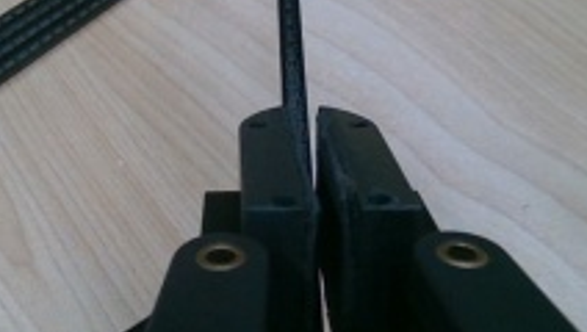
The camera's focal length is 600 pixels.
> For this image, determine the depth of the surface at (53, 258). (Unit: cm)
16.9 cm
> What depth would a depth sensor at the camera report for the surface at (206, 297) in cm?
6.4 cm
> Say whether the surface at (103, 261) sits closer to the lens than the surface at (192, 42) does.
Yes
> How far into the scene is the surface at (134, 95), counting from the camera in cm?
18.9 cm
> How far off is the surface at (441, 56) from whoever took this picture in cm?
19.7 cm
> Estimate how far from the lens the surface at (170, 42) is. (Unit: cm)
19.7 cm
